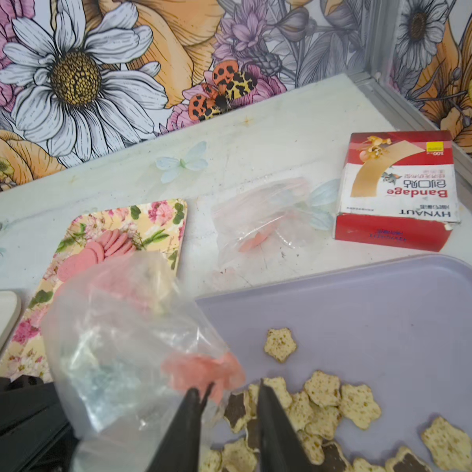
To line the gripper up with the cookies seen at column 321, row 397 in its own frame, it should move 7.4 centimeters to the right and 11.0 centimeters down.
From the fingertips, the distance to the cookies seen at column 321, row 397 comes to 15.4 centimeters.
